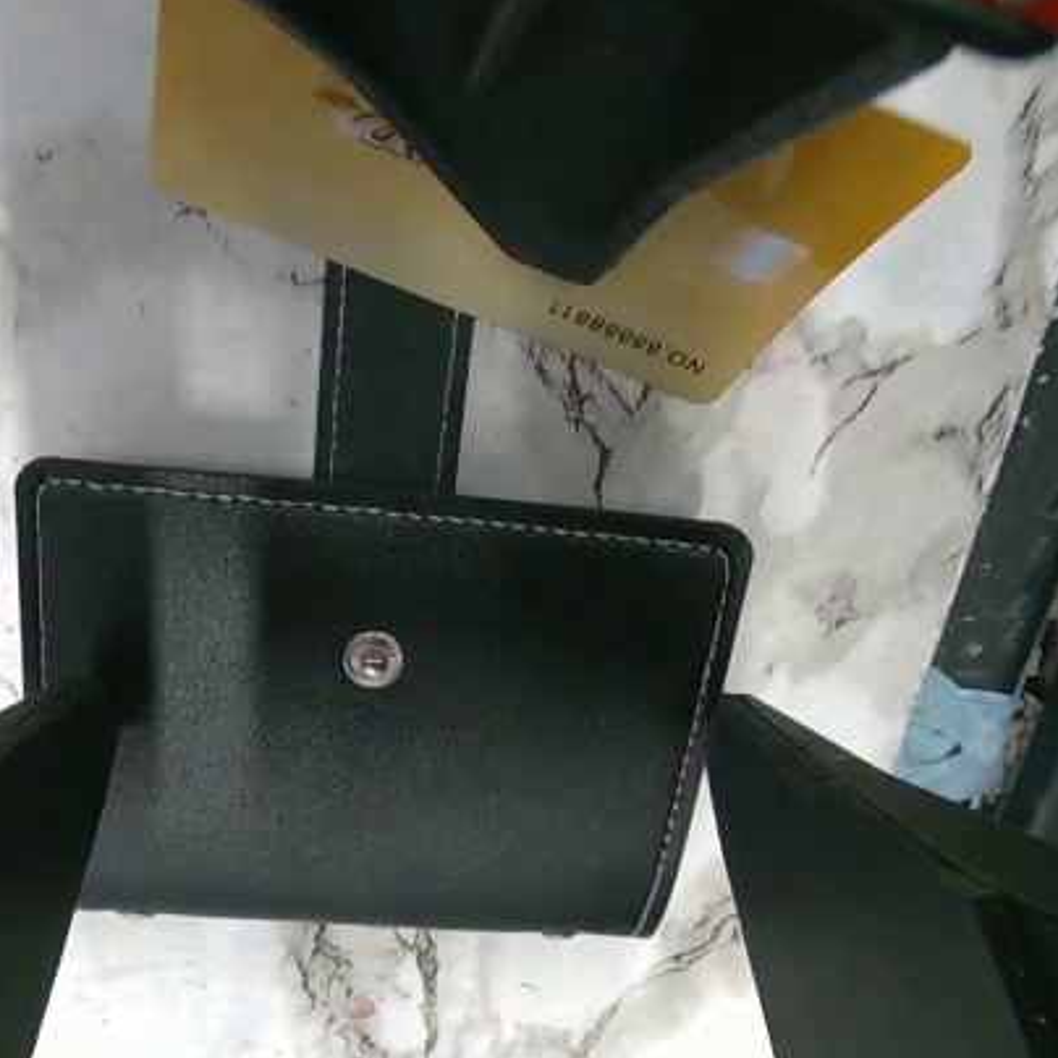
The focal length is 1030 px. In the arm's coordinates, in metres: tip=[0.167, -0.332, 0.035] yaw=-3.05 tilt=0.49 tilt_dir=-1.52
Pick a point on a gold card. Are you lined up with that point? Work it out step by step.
Gold card: pixel (265, 140)
Going straight down, the gripper lands at: (401, 700)
Error right in the picture: about -0.015 m
Error up in the picture: about 0.077 m
Picture right, in the arm's axes = (cos(yaw), sin(yaw)) = (cos(-3.05), sin(-3.05)) = (-0.996, -0.091)
Picture up, in the arm's axes = (-sin(yaw), cos(yaw)) = (0.091, -0.996)
Move = error right * picture right + error up * picture up = -0.015 * (-0.996, -0.091) + 0.077 * (0.091, -0.996) = (0.022, -0.075) m
Goal = tip + move = (0.167, -0.332) + (0.022, -0.075) = (0.189, -0.407) m
Distance to move = sqrt(0.022^2 + (-0.075)^2) = 0.078 m
Lined up (within 0.02 m)? 0.078 >= 0.02, so no
